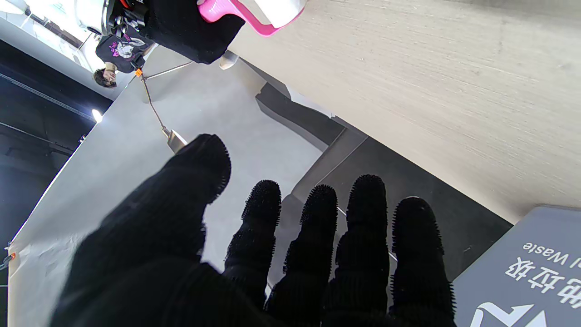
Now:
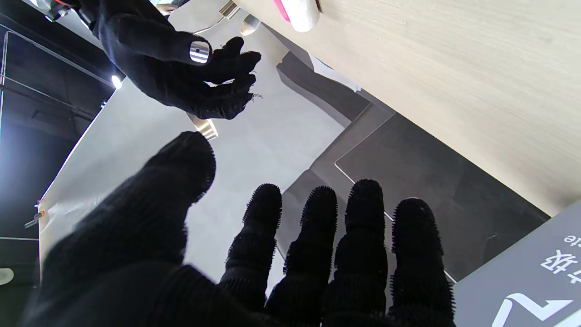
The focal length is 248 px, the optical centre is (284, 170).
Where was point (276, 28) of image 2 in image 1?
[253, 63]
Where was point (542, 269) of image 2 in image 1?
[506, 277]
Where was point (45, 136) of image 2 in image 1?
[19, 173]
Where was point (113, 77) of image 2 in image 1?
[94, 111]
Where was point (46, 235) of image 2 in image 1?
[16, 280]
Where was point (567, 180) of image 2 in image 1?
[520, 191]
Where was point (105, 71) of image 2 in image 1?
[86, 105]
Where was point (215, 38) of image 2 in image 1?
[195, 72]
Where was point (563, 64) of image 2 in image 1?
[494, 92]
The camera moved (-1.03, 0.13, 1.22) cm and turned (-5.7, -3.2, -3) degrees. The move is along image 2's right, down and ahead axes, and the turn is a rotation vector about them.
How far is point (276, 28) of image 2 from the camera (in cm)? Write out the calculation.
Match in image 1: (253, 63)
Lens distortion: small
With the camera's turn undone = (253, 63) rotated by (5.7, 3.2, 3) degrees = (272, 32)
Shift in x = 272 - 276 = -4 px, too small to triangulate
Estimated depth ≈ 65.9 cm
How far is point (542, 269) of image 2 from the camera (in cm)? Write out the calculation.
Match in image 1: (506, 277)
Lens distortion: too large to triangulate
Estimated depth ≈ 20.4 cm
